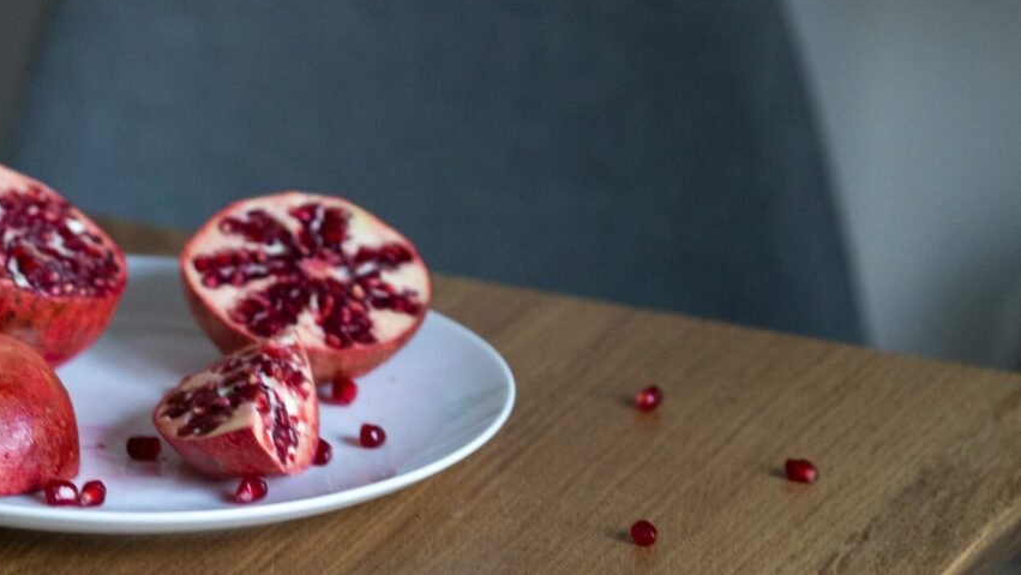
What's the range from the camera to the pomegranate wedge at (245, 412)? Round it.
about 87 cm
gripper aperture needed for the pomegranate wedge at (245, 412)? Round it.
about 5 cm
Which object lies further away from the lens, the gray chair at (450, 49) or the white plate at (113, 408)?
the gray chair
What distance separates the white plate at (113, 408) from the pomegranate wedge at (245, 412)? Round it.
about 9 cm
